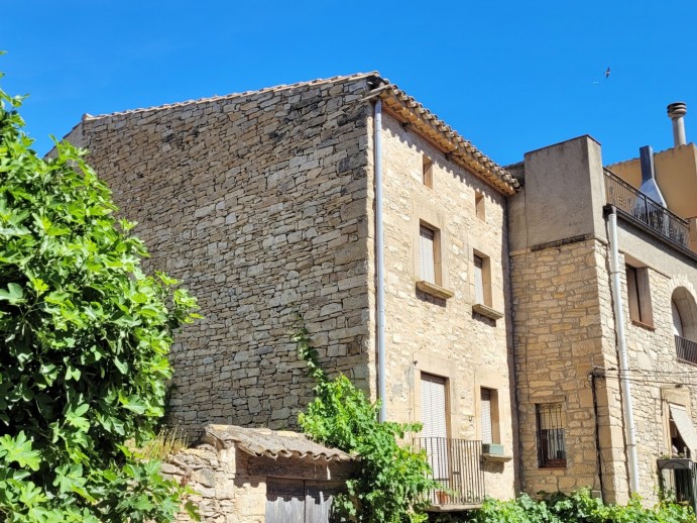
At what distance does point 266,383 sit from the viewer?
11.1 meters

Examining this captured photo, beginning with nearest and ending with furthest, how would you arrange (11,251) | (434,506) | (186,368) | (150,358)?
(11,251), (150,358), (434,506), (186,368)

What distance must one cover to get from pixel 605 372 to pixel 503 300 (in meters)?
2.21

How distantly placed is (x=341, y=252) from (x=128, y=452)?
563 centimetres

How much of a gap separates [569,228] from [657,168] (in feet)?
20.8

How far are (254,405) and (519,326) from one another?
220 inches

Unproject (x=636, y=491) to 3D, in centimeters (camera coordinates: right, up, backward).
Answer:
(500, -398, -1260)

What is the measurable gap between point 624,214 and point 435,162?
14.2ft

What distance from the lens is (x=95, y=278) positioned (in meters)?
5.29

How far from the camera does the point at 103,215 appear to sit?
18.9 feet

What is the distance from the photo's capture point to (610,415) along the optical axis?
12.6 m

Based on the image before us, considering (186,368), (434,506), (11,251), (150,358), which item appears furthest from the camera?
(186,368)

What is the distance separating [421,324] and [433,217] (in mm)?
1928

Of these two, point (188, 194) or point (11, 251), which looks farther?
point (188, 194)

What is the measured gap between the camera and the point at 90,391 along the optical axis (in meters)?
5.28

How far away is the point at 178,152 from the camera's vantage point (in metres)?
13.4

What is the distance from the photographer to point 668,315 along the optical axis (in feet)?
50.9

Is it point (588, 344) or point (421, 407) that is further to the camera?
point (588, 344)

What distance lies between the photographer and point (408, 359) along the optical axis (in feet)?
35.3

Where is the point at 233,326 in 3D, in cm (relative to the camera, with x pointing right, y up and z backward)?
(-187, -106, -1175)

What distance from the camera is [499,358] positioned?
1324 centimetres

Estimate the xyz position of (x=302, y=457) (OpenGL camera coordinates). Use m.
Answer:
(-0.55, -2.32, -8.47)

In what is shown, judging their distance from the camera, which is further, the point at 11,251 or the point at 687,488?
the point at 687,488
